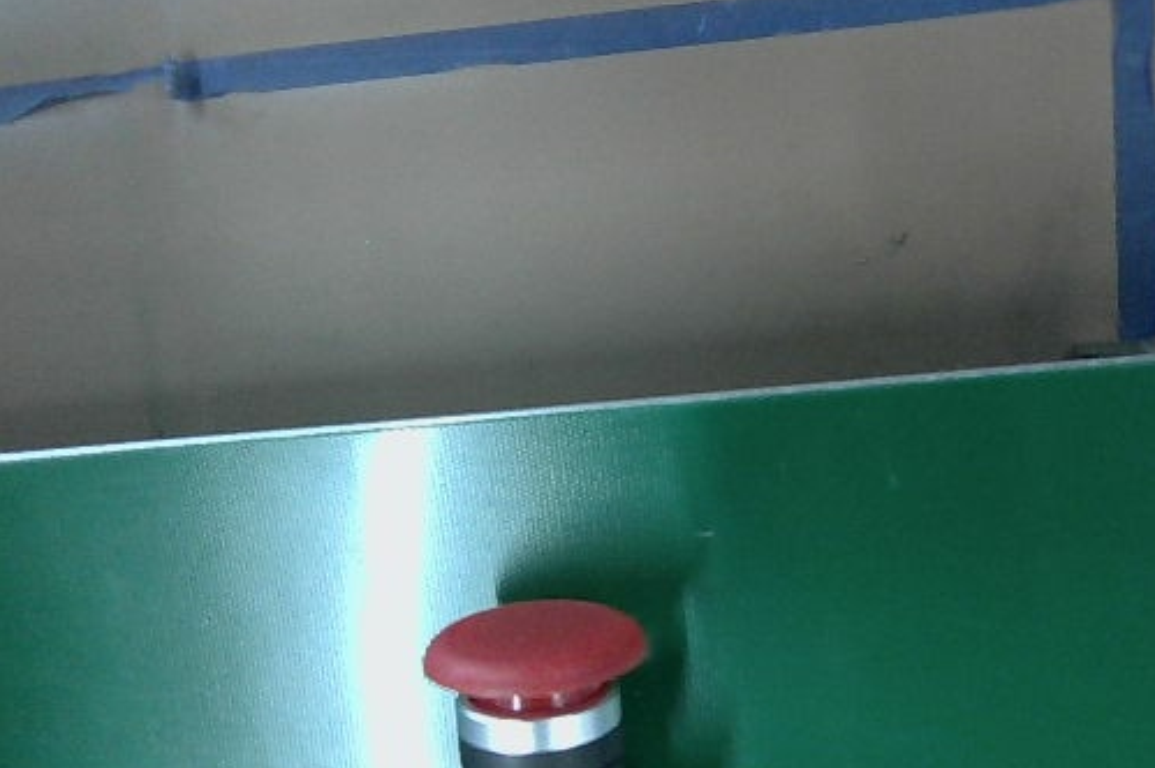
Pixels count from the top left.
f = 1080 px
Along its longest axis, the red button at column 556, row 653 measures 0.038 m.
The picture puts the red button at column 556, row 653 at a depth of 0.184 m.
